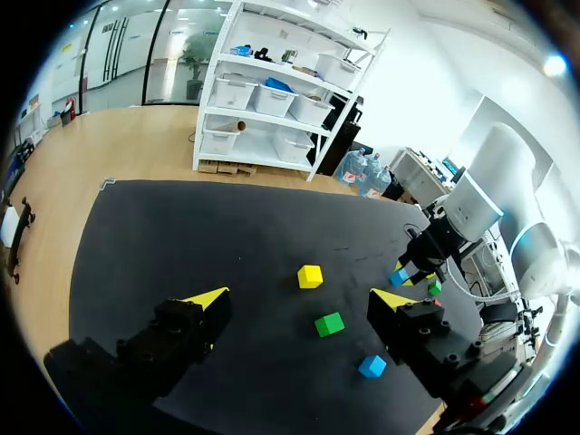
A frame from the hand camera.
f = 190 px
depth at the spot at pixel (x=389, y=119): 6.8 ft
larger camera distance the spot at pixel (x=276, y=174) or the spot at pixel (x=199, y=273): The spot at pixel (x=276, y=174)
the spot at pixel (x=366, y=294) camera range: 1.2 ft
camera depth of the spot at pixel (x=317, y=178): 6.7 ft
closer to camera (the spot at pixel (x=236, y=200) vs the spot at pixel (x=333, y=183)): The spot at pixel (x=236, y=200)
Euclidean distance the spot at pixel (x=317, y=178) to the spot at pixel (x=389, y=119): 4.4 ft
